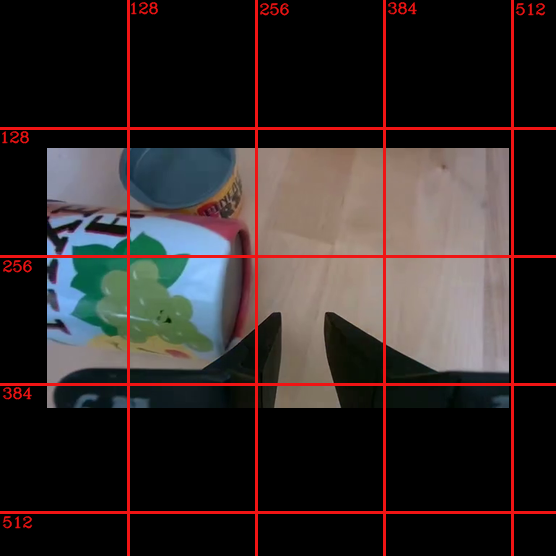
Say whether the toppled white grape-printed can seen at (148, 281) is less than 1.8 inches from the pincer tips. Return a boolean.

False

